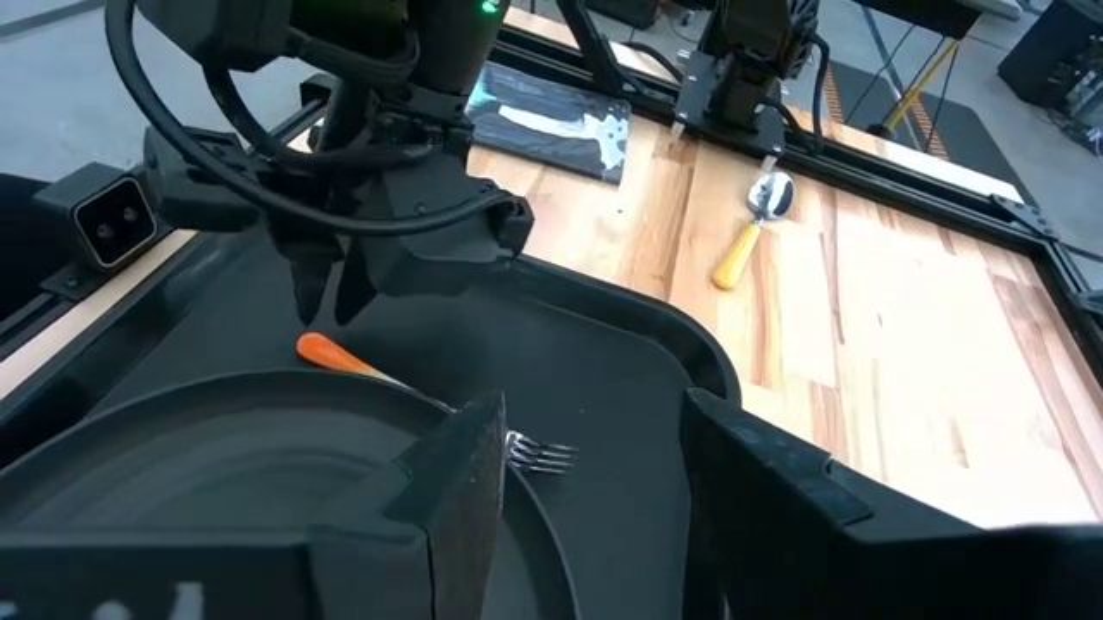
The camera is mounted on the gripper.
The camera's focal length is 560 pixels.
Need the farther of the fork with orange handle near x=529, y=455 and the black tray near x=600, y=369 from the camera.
black tray
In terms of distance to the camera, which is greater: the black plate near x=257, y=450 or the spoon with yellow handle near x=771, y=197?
spoon with yellow handle
